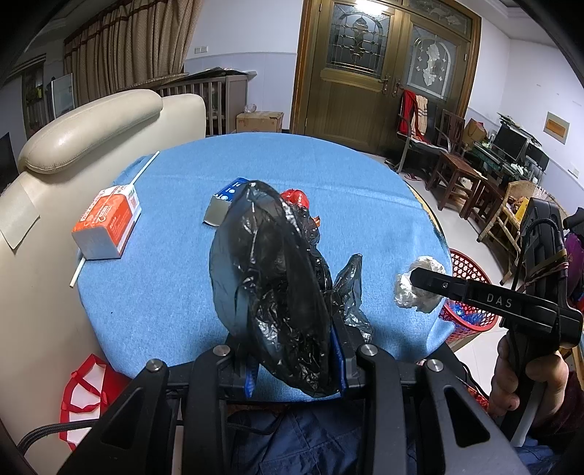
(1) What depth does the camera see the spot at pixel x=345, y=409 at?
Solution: approximately 22.8 centimeters
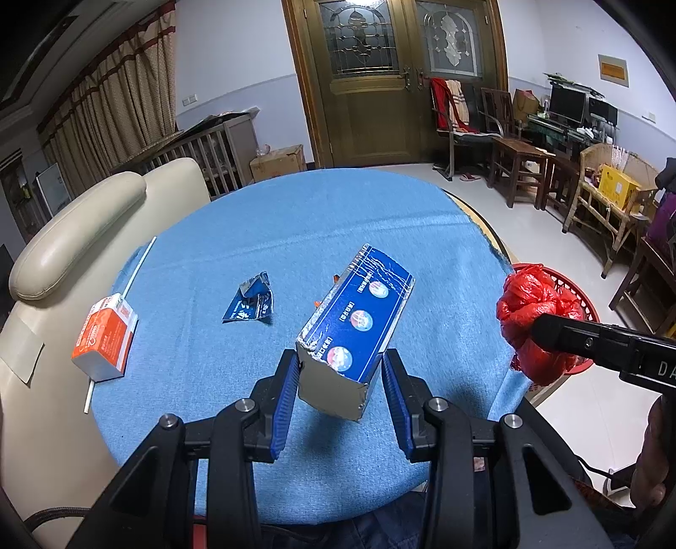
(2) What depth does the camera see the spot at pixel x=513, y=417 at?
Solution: approximately 6.2 centimeters
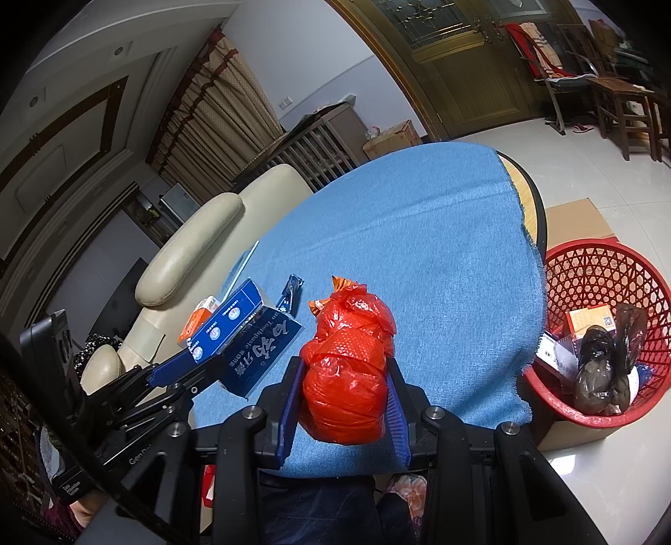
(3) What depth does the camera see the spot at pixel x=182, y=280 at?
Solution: approximately 68.3 centimeters
